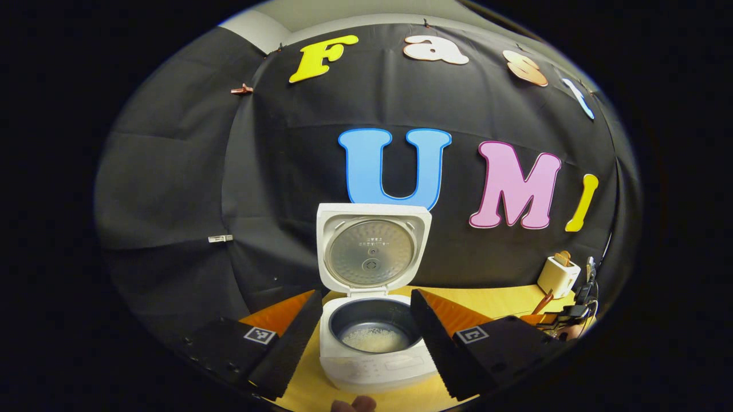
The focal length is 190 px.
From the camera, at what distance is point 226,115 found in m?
0.50

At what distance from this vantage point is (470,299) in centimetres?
56.9

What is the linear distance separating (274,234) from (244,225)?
139 millimetres

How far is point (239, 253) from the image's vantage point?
60.1 centimetres

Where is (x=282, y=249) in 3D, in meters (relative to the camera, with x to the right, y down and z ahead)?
(-0.357, 0.187, 0.710)

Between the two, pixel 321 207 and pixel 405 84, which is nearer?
pixel 321 207

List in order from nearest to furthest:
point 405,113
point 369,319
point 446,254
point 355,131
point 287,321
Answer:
point 287,321 < point 369,319 < point 405,113 < point 355,131 < point 446,254

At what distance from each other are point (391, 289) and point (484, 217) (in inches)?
14.65

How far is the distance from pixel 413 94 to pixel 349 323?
0.77 m

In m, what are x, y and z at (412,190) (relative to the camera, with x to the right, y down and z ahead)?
(0.137, -0.070, 0.533)

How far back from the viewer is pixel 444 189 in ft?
1.66

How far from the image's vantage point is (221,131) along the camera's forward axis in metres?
0.50

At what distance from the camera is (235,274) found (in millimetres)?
570

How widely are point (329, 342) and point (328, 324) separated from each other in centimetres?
5.4

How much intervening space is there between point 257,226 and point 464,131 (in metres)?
0.85

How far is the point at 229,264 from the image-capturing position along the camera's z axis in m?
0.56

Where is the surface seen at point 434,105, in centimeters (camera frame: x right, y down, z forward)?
(20.8, -36.2, 44.2)

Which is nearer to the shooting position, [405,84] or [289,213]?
[405,84]

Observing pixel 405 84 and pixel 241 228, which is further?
pixel 241 228

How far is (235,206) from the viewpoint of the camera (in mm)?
597

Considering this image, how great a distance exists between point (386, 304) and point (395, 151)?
0.48 meters

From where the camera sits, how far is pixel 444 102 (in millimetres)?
430

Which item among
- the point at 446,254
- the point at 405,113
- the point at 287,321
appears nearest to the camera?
the point at 287,321
